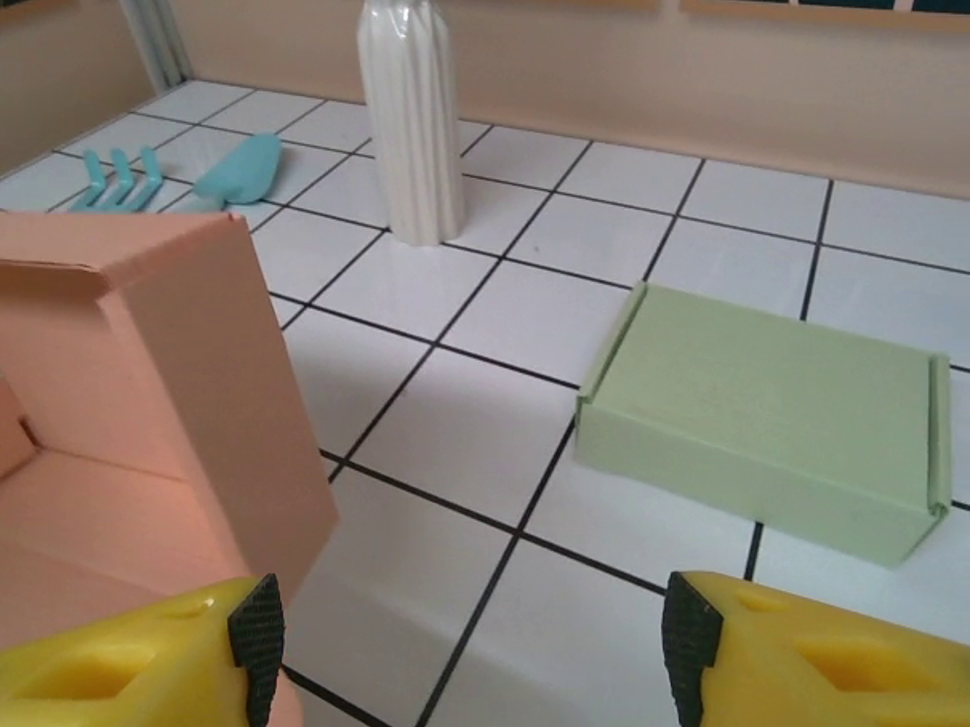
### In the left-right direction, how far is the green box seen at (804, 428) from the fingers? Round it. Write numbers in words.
right six inches

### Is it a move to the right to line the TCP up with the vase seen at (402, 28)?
nope

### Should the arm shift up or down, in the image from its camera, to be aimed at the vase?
up

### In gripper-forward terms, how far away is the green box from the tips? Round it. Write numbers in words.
seven inches

